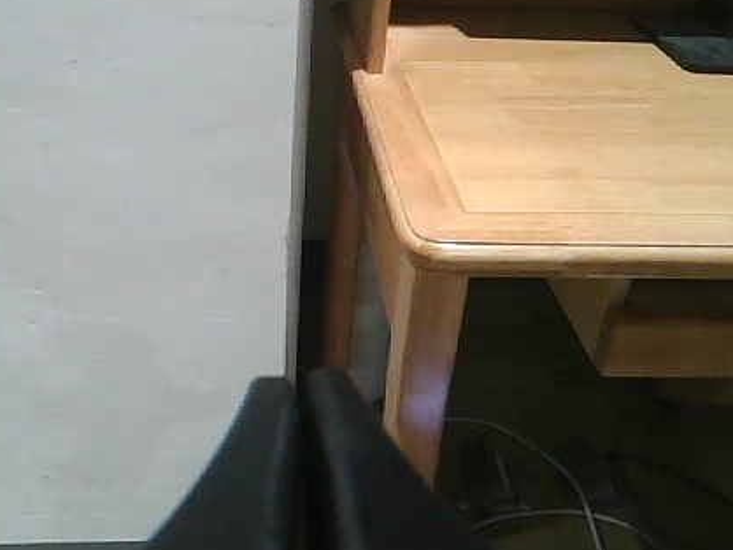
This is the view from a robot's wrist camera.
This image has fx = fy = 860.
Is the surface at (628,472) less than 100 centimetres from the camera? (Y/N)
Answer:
N
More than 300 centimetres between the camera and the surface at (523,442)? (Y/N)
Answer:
N
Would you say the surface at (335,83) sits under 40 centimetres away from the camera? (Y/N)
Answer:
N
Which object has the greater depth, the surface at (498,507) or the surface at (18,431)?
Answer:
the surface at (498,507)
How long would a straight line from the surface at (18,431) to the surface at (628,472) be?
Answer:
93.6 centimetres
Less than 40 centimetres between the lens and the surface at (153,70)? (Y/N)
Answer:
N
